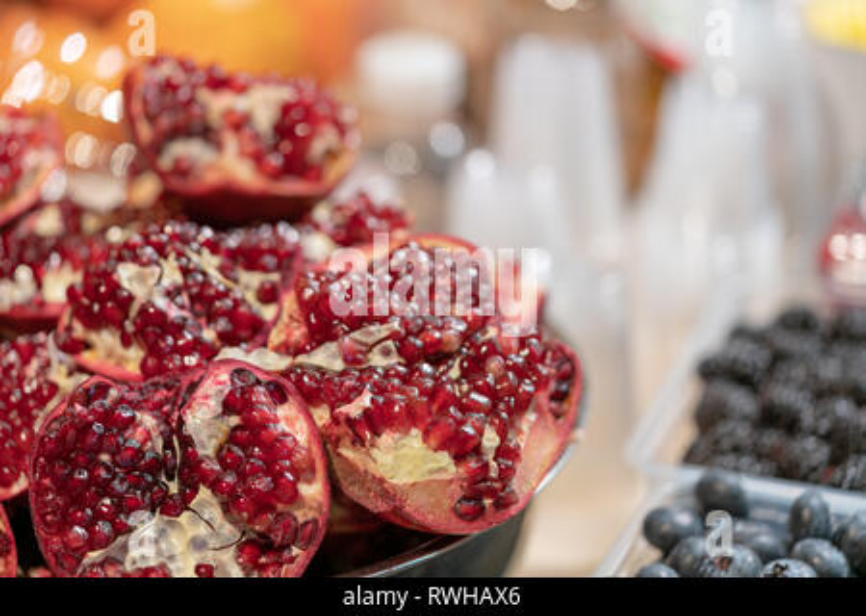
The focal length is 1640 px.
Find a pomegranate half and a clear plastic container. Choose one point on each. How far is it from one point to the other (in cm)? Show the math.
Pomegranate half: pixel (428, 387), depth ≈ 43.9 cm
Clear plastic container: pixel (686, 384), depth ≈ 71.6 cm
Difference across the image ≈ 11.2 cm
Depth difference = 71.6 - 43.9 = 27.7 cm
Total distance = sqrt(difference across the image^2 + depth difference^2) = sqrt(11.2^2 + 27.7^2) = 29.9 cm
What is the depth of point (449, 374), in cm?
44.8
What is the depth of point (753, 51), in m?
0.965
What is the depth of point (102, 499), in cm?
42.6
